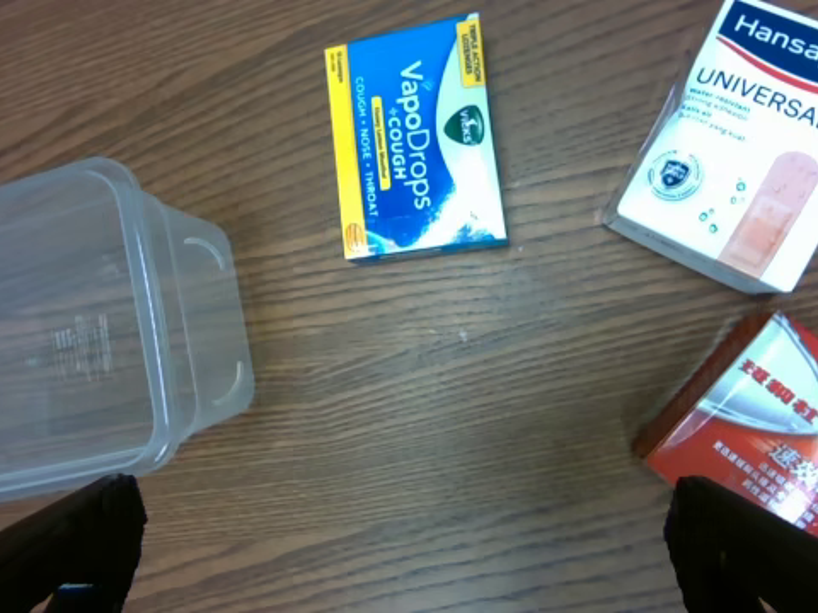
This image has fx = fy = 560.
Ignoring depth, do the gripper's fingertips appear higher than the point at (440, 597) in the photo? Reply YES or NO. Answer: YES.
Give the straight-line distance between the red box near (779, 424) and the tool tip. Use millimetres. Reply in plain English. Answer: The red box is located 210 millimeters from the end effector's fingertips.
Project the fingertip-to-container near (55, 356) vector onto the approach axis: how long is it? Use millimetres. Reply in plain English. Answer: The container near (55, 356) lies ahead of the gripper tips, along the gripper axis, by 226 millimeters.
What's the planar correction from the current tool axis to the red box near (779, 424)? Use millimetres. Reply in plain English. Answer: The sideways and vertical offset from the gripper's axis to the red box near (779, 424) is 159 millimeters right and 70 millimeters down.
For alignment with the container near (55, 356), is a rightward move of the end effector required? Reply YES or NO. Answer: NO
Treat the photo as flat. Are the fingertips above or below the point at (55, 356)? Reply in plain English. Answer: The fingertips appear below the point at (55, 356) in the photo.
